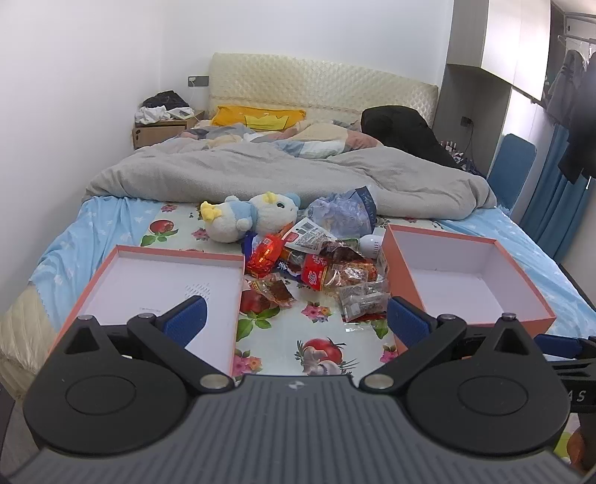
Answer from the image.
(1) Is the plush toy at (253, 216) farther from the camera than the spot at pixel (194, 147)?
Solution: no
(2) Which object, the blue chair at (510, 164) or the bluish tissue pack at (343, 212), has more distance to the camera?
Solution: the blue chair
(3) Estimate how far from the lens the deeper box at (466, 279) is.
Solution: roughly 0.644 m
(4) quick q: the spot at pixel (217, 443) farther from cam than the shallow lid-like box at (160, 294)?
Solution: no
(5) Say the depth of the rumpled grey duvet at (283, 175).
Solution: roughly 0.888 m
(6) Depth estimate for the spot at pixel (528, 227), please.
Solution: roughly 2.042 m
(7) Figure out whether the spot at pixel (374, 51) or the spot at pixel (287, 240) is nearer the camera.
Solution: the spot at pixel (287, 240)
